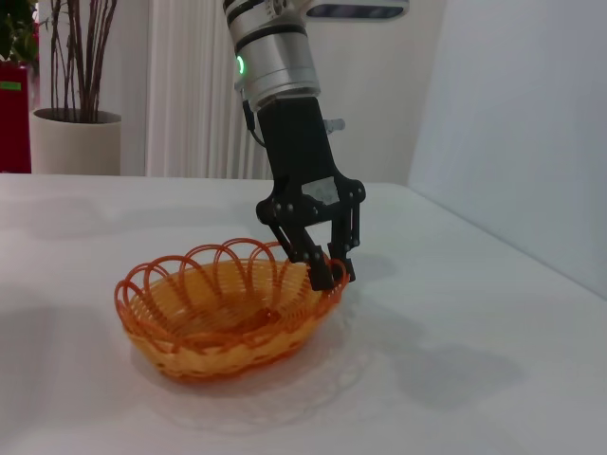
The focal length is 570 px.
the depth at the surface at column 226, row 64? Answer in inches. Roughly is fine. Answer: 70in.
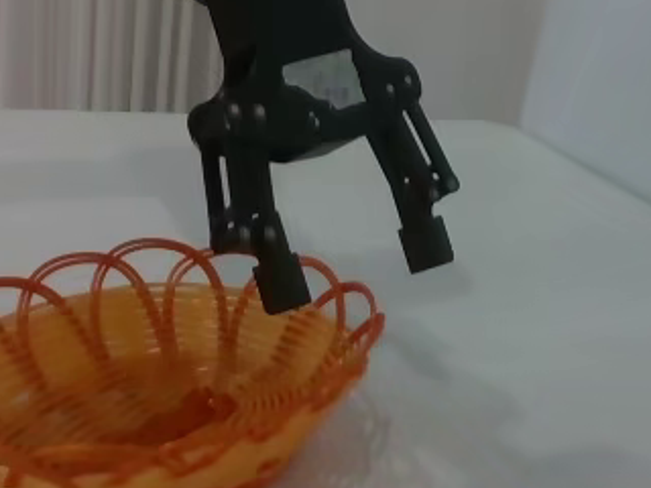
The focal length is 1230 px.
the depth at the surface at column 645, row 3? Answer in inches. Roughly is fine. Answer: 30in.
